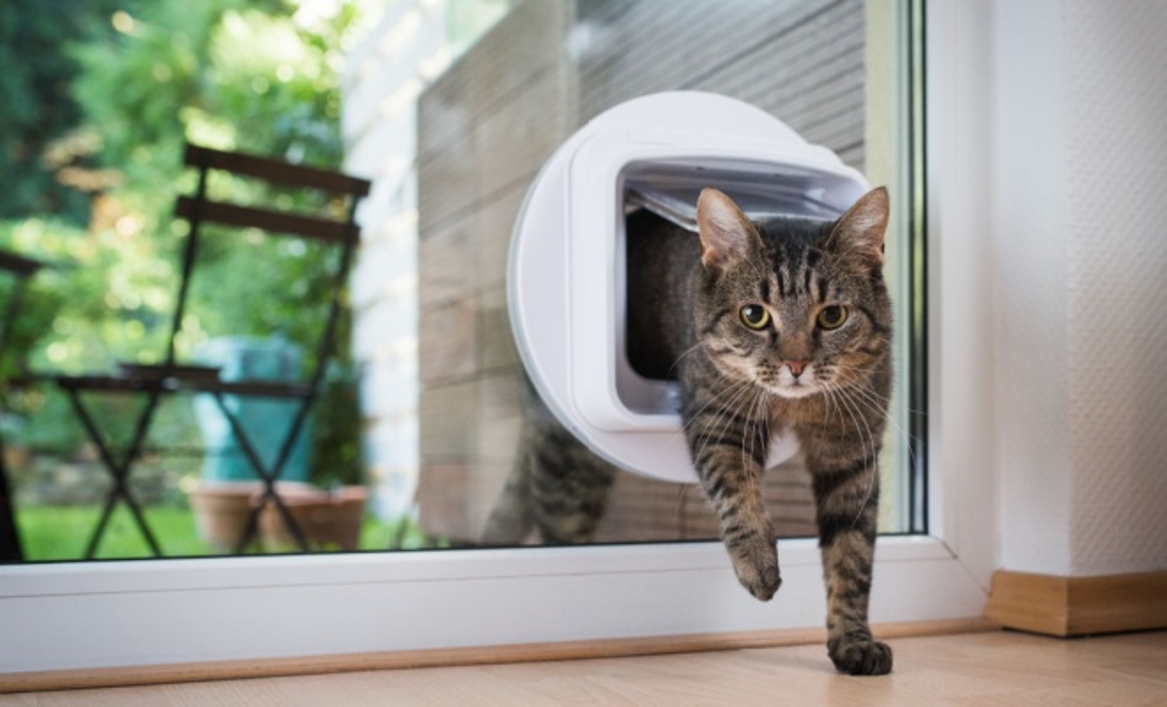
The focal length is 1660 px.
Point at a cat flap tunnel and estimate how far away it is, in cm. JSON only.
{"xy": [596, 269], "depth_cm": 113.7}
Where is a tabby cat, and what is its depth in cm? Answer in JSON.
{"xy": [750, 387], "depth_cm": 111.4}
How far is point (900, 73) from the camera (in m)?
1.27
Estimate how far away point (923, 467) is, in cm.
125.6
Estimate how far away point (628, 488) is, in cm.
123.5
